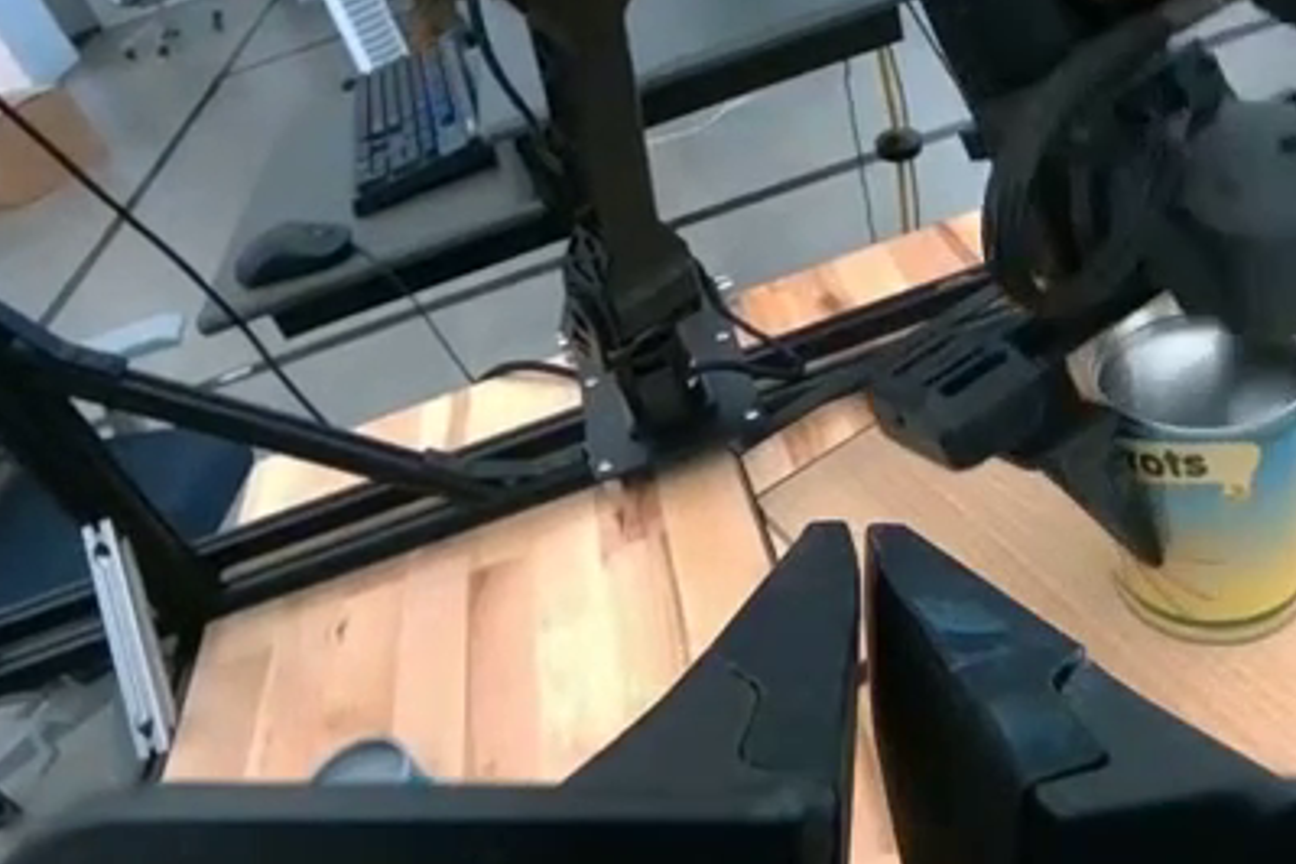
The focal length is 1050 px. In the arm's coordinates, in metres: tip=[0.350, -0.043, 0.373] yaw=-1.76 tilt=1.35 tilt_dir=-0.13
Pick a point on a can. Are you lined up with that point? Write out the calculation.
Can: pixel (1216, 492)
Going straight down, the gripper lands: below the image
Gap right in the image ≈ 0.089 m
Gap up in the image ≈ 0.168 m
Image right, in the arm's axes = (cos(yaw), sin(yaw)) = (cos(-1.76), sin(-1.76)) = (-0.188, -0.982)
Image up, in the arm's axes = (-sin(yaw), cos(yaw)) = (0.982, -0.188)
Move = gap right × image right + gap up × image up = 0.089 × (-0.188, -0.982) + 0.168 × (0.982, -0.188) = (0.148, -0.119) m
New position = tip + move = (0.350, -0.043) + (0.148, -0.119) = (0.498, -0.162) m
Length of the move = √(0.148² + (-0.119)²) = 0.190 m
Lined up (within 0.02 m)? 0.190 ≥ 0.02, so no
